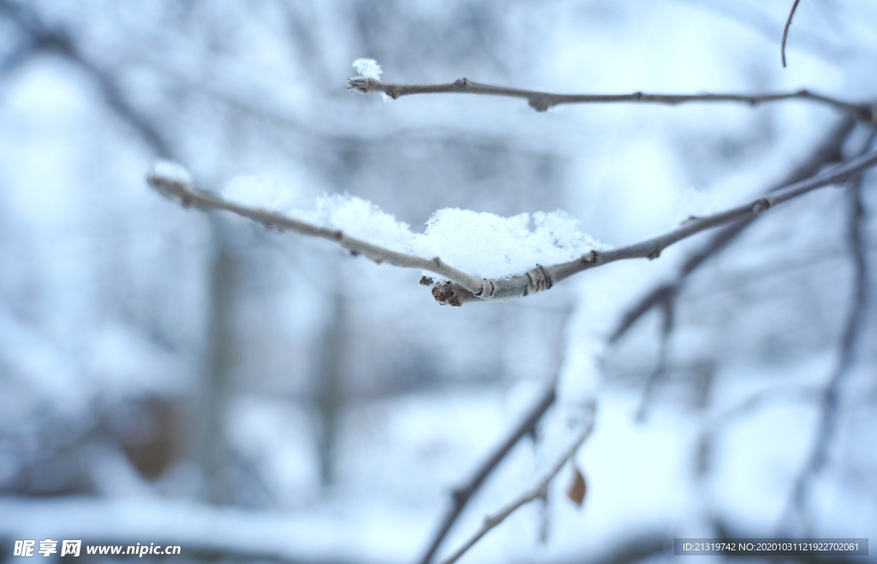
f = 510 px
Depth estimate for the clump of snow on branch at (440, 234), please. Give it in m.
0.150 m
